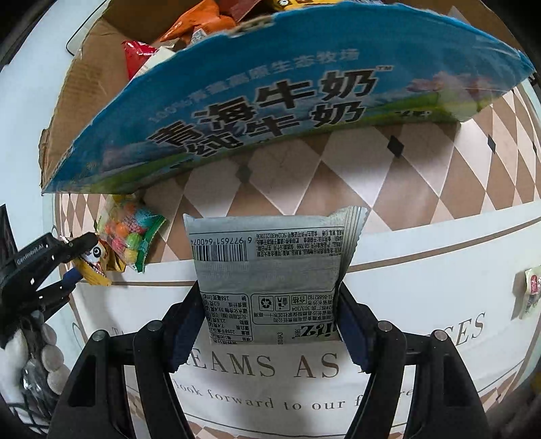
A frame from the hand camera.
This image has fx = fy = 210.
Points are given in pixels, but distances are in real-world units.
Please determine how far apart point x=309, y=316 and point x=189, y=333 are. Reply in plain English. roughly 0.059 metres
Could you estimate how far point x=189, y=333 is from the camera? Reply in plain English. That's 0.076 metres.
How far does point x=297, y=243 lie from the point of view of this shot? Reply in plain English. Estimated at 0.089 metres.
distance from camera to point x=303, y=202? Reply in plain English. About 0.152 metres.
